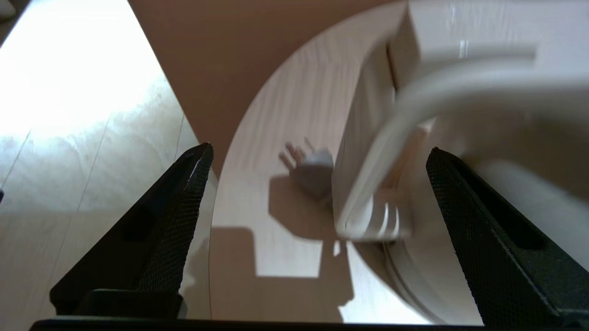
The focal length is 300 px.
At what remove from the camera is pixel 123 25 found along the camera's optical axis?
68.86 inches

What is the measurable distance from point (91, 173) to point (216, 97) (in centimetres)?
99.7

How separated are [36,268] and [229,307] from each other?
1.292 metres

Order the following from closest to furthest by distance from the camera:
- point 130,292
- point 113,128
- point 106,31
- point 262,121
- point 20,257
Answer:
point 130,292, point 262,121, point 20,257, point 113,128, point 106,31

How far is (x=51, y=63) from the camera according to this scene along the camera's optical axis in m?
1.595

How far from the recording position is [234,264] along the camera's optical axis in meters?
0.213

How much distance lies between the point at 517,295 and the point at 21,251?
4.997 feet

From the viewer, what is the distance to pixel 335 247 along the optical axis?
0.225m

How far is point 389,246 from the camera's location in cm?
20.9

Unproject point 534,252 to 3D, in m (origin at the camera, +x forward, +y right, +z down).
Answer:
(0.078, 0.063, 0.022)

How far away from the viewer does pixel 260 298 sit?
0.665 ft

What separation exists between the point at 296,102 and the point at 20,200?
145.4 centimetres

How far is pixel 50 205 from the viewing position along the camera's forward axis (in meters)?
1.202

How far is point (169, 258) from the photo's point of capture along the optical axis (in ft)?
0.273

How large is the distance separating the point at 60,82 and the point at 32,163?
48.7cm

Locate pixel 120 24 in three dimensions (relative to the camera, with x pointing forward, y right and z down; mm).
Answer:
(1749, -1024, -857)

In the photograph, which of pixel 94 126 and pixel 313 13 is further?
pixel 94 126

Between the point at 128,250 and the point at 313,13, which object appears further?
the point at 313,13

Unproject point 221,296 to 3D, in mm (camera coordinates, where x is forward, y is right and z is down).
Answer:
(202, -49, 86)

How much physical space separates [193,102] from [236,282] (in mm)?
498

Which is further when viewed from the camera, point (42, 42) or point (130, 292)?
point (42, 42)

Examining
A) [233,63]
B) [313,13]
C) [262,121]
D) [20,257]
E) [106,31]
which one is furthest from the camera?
[106,31]

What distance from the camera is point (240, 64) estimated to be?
0.504 m
